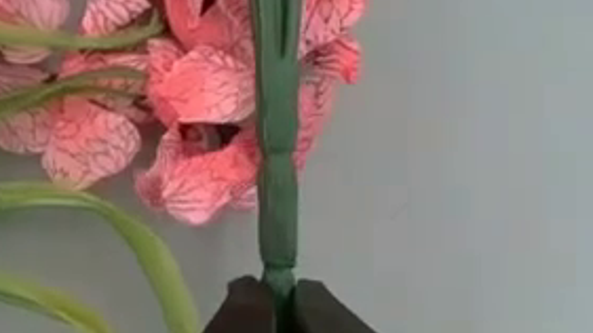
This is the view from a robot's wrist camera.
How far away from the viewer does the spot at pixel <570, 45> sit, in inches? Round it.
about 6 in
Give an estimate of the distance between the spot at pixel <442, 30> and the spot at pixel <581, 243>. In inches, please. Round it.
about 2 in
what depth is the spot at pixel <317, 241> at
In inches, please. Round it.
about 5 in
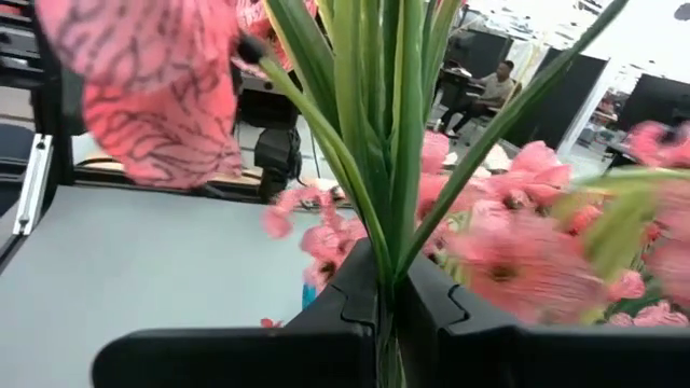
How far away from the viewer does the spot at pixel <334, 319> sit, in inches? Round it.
about 2 in
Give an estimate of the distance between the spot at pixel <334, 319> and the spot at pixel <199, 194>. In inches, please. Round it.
about 28 in
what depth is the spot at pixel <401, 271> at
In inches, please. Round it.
about 3 in
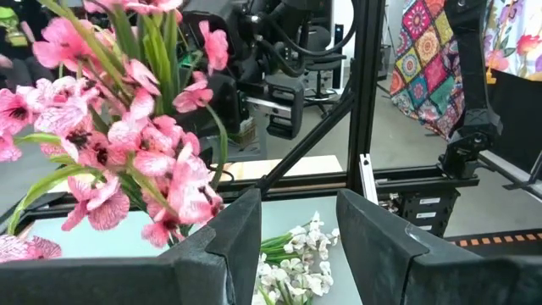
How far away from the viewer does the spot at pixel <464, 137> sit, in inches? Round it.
about 22 in
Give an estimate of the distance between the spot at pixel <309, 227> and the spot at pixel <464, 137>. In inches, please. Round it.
about 15 in
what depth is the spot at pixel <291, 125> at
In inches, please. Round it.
about 10 in
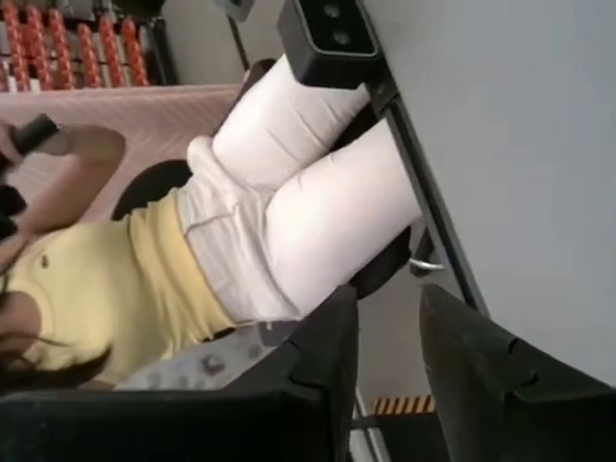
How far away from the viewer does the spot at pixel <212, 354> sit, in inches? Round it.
about 59 in
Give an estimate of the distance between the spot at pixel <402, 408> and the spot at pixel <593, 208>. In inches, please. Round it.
about 63 in
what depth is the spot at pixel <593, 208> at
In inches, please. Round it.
about 6 in
